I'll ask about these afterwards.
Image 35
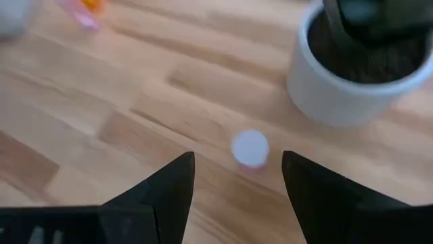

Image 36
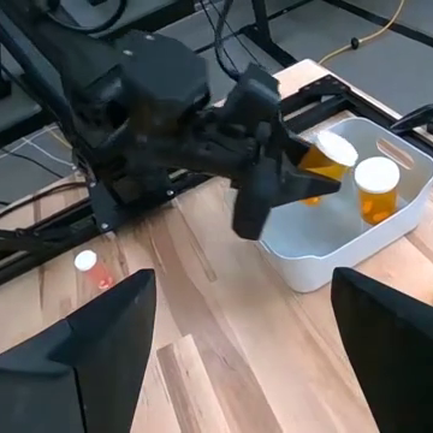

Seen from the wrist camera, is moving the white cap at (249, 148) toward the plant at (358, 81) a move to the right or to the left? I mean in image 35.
right

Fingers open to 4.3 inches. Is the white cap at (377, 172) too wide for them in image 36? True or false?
false

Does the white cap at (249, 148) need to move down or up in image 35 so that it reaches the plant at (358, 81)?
up

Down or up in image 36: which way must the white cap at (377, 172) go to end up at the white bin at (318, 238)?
down

